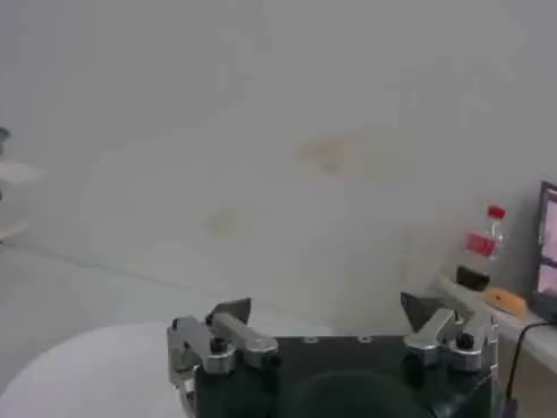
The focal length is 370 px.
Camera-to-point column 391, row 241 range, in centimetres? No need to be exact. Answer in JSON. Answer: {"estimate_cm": 71}
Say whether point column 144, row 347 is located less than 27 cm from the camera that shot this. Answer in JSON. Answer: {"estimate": false}
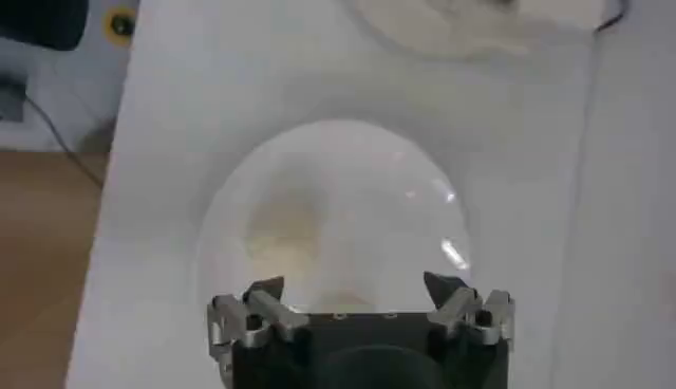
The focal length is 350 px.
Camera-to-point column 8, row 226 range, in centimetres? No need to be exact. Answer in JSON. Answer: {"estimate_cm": 75}
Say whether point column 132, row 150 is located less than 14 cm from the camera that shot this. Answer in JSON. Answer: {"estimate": false}
